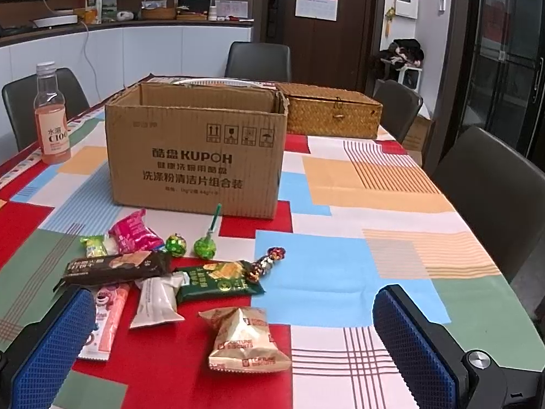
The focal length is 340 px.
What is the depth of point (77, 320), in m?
0.094
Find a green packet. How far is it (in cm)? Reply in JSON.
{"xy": [219, 280], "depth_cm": 33.9}
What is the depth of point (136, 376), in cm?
23.9
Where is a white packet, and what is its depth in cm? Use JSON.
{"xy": [156, 301], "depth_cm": 28.8}
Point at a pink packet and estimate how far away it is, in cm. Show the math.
Position in the image: (134, 233)
Edges: (116, 246), (150, 228)
Size in pixels = sqrt((150 - 116)**2 + (246 - 228)**2) = 38 px
Real size ~ 4.4 cm
Distance = focal length * real size / size in pixels = 340 * 4.4 / 38 = 39.4 cm
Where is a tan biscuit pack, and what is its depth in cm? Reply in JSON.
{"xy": [246, 340], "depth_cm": 24.2}
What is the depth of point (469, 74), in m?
1.596
